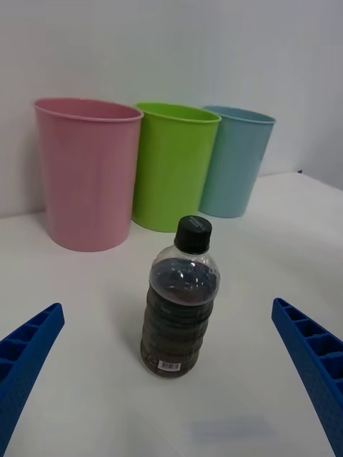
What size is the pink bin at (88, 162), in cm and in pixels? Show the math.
Real size ≈ 26.7 cm
Edge pixels: (88, 100), (88, 250)
Size in the image = 250 - 100 = 150 px
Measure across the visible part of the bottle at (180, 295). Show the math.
Real size ≈ 6.3 cm
Edge pixels: (148, 291), (213, 301)
Size in the image = sqrt((213 - 148)^2 + (301 - 291)^2) = 66 px
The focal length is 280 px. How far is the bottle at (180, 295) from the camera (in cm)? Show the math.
Distance = focal length * real size / size in the image = 280 * 6.3 / 66 = 26.7 cm
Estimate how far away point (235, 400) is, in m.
0.30
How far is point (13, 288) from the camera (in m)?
0.39
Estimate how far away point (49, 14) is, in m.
0.42
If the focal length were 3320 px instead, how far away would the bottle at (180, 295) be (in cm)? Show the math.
Distance = focal length * real size / size in the image = 3320 * 6.3 / 66 = 316.9 cm
